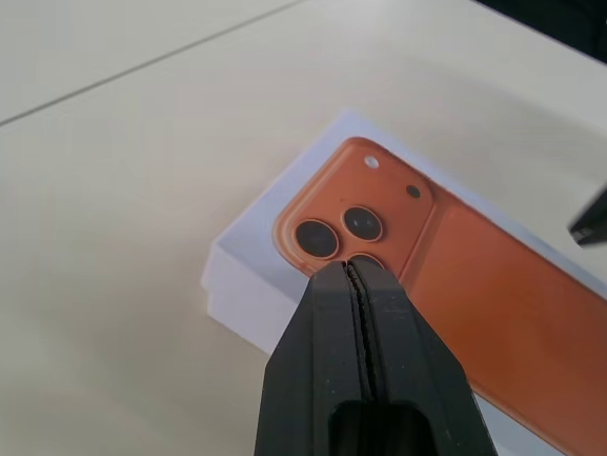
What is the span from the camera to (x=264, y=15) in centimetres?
33.6

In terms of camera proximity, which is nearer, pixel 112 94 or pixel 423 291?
pixel 423 291

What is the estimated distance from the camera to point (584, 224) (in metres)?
0.15

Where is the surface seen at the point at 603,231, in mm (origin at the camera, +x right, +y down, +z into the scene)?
(105, 1, 143)

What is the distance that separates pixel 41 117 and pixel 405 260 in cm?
18.8

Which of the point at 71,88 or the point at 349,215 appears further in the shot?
the point at 71,88

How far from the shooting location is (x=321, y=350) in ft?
0.20

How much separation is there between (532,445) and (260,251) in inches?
3.60

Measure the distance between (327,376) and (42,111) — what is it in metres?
0.21

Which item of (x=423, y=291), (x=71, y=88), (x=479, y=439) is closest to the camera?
(x=479, y=439)

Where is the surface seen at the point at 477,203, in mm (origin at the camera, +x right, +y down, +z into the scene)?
(67, -9, 160)

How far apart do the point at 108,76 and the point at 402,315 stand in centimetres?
23.3

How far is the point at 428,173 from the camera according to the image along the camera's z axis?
0.16 meters

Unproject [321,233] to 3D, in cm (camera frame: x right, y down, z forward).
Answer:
(0.6, 0.2, 13.0)

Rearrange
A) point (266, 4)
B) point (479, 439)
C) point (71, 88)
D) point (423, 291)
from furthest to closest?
1. point (266, 4)
2. point (71, 88)
3. point (423, 291)
4. point (479, 439)

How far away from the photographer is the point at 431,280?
12.9cm

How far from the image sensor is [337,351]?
0.06m

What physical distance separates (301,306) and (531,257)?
0.373 ft

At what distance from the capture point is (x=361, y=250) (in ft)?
0.42

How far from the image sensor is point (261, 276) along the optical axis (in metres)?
0.12

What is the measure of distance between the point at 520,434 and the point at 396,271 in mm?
55

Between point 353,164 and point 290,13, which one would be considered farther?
point 290,13

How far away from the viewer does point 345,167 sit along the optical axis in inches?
6.01
